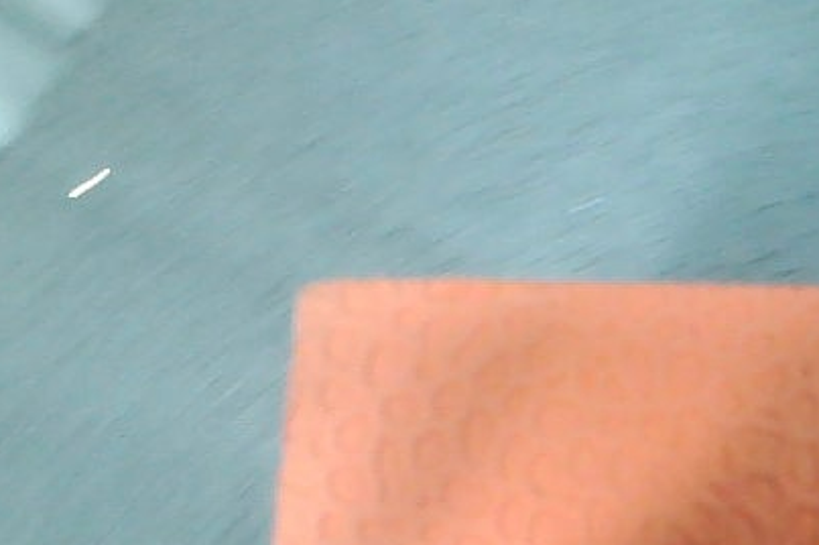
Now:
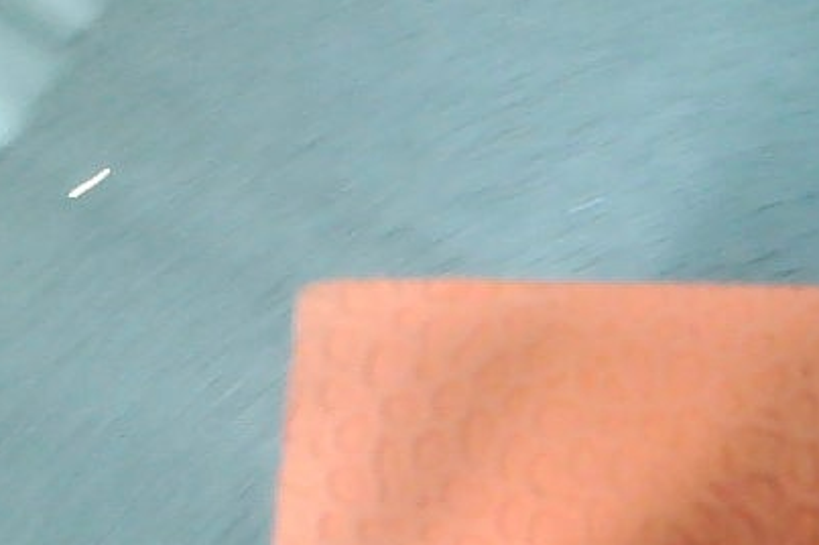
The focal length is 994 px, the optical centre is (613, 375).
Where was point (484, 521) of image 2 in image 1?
moved
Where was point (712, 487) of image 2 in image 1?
moved
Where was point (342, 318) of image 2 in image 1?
moved
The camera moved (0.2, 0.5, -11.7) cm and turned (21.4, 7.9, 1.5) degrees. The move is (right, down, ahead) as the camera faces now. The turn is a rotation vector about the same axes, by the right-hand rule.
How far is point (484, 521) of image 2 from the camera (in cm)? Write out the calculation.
Match in image 1: it moved, so can't triangulate
Estimated depth ≈ 8.4 cm
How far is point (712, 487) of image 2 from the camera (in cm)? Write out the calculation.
Match in image 1: it moved, so can't triangulate
Estimated depth ≈ 8.5 cm
